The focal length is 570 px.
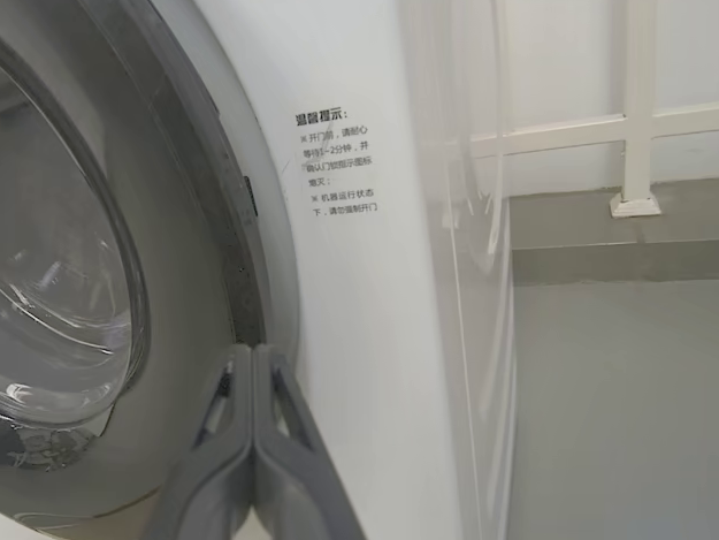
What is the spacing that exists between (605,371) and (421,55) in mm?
705

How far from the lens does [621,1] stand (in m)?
0.888

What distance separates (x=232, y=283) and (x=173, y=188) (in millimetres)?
46

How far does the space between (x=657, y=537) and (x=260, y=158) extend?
0.571m

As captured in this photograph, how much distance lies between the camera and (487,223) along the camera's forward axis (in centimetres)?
41.6

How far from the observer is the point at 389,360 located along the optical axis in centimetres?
27.8

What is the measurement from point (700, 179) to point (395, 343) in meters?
0.973

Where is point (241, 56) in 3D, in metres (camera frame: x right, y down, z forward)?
(-0.047, -0.086, 0.223)

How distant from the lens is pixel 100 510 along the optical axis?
35.1 centimetres

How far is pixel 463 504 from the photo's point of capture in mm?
324

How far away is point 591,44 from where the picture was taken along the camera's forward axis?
0.922m

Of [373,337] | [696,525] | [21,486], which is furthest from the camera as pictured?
[696,525]

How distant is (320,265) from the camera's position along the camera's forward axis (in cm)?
26.1

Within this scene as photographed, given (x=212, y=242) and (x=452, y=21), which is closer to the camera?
(x=212, y=242)

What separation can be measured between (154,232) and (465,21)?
223mm

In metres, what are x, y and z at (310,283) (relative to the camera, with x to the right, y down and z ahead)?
(-0.023, 0.007, 0.268)

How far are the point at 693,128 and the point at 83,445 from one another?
3.096 feet

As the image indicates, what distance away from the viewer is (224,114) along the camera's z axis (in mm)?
220

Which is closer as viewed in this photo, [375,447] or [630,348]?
[375,447]

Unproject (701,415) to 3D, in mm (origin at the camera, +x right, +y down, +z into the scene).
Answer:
(389, 168, 742)

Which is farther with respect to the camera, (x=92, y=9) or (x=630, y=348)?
(x=630, y=348)

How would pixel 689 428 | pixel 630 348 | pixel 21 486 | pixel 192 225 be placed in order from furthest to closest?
pixel 630 348 > pixel 689 428 > pixel 21 486 > pixel 192 225

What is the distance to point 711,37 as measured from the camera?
3.016ft
